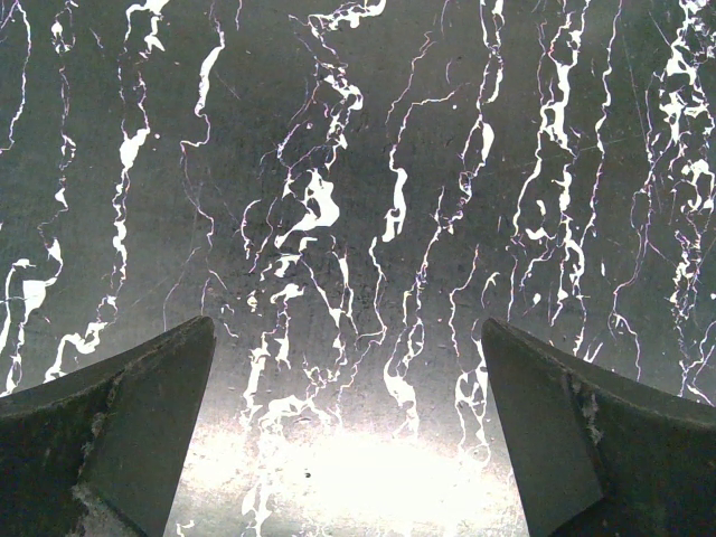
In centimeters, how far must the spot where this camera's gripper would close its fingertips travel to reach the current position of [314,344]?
15.4

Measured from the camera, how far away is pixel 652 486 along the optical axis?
6.6cm

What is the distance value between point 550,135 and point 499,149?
0.043 m

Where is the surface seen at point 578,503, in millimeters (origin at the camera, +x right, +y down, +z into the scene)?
(46, 46, 87)

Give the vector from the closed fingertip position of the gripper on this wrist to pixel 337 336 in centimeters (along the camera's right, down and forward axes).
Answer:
(-0.8, 2.5, 15.2)

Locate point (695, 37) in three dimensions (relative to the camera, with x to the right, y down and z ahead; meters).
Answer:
(0.273, -0.186, 0.343)

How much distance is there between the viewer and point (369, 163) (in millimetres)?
304

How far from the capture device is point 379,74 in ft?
0.997

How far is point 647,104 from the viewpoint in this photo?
0.337m

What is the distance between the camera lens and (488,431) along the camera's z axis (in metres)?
0.319

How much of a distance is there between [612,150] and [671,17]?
0.118 m

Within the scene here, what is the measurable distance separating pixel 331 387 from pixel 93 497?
0.741ft

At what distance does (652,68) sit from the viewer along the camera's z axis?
0.338 meters

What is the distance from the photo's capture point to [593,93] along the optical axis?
1.082ft

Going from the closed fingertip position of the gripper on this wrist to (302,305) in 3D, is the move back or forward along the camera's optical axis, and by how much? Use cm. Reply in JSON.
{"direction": "forward", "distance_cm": 14.8}

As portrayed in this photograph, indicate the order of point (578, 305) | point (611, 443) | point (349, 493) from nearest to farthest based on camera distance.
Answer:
1. point (611, 443)
2. point (349, 493)
3. point (578, 305)

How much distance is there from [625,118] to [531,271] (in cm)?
14.2

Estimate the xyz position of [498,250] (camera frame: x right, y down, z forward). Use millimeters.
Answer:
(108, -16, 319)

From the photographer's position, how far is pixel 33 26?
26.9 cm

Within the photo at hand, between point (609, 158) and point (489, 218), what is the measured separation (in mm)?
110

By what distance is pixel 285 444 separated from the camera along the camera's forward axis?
297 millimetres

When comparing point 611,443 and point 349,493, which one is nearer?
point 611,443

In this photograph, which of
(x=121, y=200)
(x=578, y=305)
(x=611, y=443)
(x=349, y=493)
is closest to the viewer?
(x=611, y=443)

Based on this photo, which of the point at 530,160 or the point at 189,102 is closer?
the point at 189,102

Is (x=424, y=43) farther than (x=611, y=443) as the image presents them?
Yes

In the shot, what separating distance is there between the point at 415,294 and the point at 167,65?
225mm

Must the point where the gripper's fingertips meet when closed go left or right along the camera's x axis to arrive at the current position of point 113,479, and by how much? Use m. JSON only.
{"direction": "left", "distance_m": 0.047}
